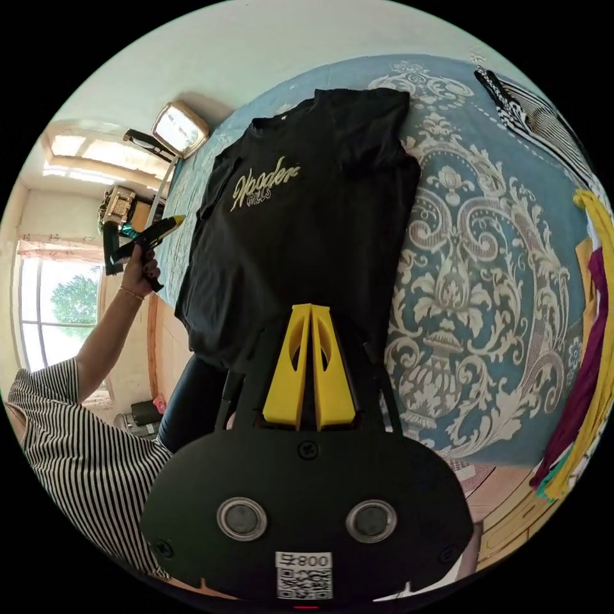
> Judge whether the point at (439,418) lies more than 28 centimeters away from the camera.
no
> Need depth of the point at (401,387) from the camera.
20.0 centimeters
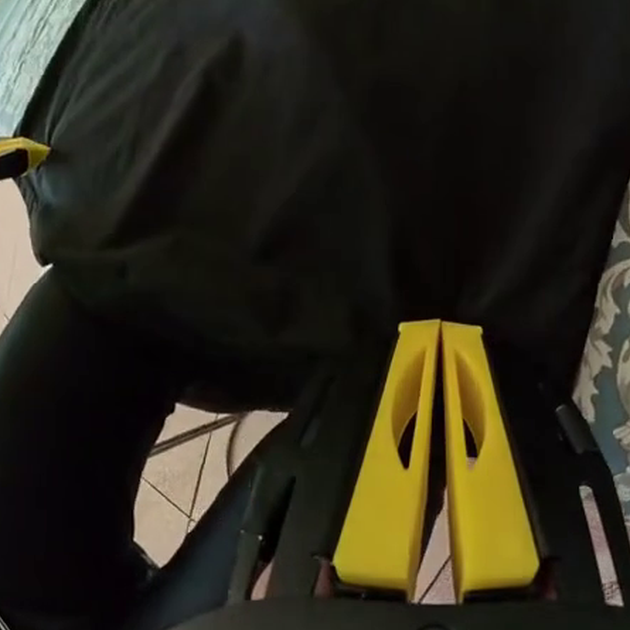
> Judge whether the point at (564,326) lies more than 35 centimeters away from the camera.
no
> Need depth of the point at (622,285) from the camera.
17.5 centimeters
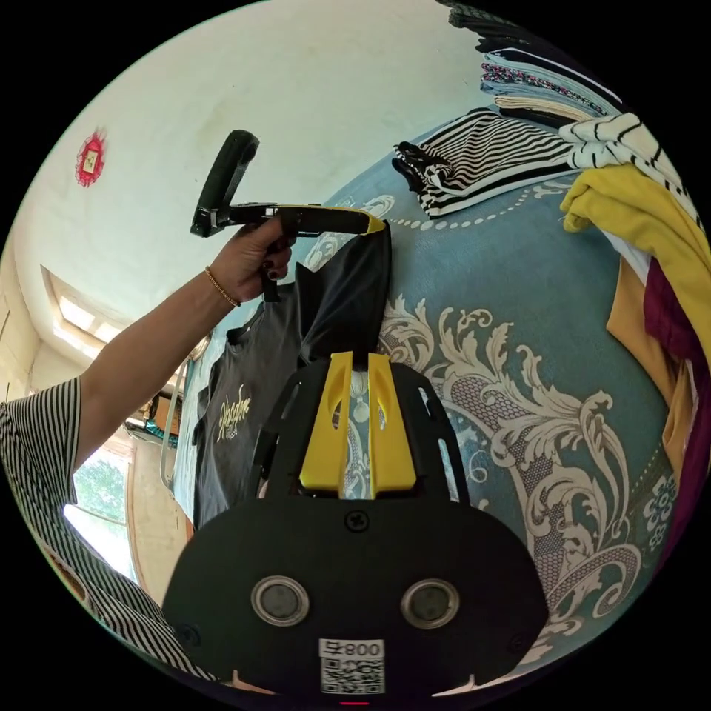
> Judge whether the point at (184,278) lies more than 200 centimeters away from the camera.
no
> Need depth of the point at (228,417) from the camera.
46.7 centimeters
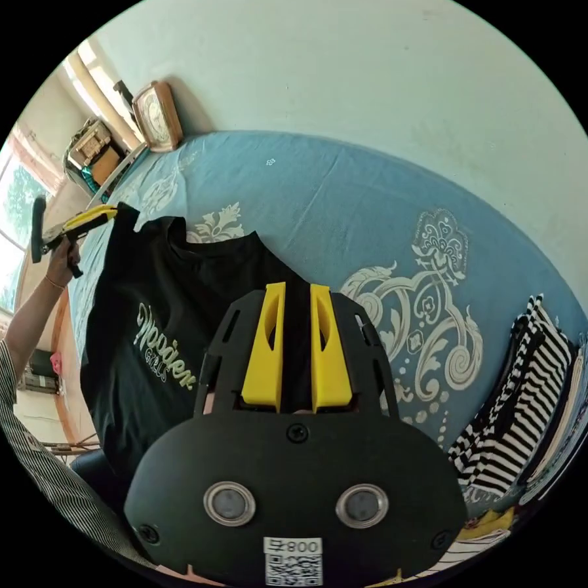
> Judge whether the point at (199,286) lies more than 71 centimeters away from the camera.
no
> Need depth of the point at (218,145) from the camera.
51.5 centimeters
